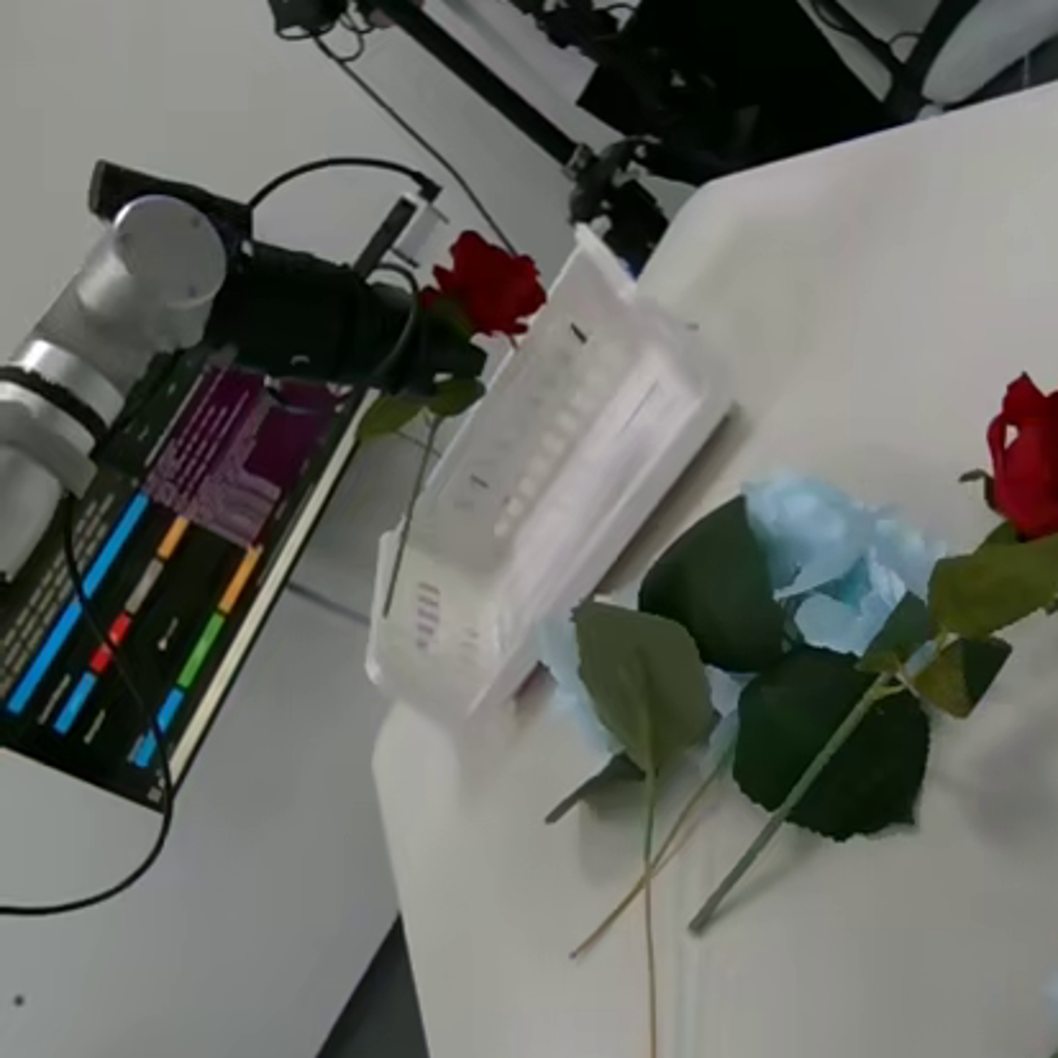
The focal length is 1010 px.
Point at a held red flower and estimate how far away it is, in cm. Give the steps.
Position in the image: (490, 285)
Opposite edges: (452, 262), (530, 316)
Size in the image = √((530 − 452)² + (316 − 262)²) = 95 px
True size ≈ 7.0 cm
Depth = focal length × true size ÷ size in the image = 1010 × 7.0 ÷ 95 = 74.4 cm
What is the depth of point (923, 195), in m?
0.65
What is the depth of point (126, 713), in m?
1.86
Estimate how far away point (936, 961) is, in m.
0.37
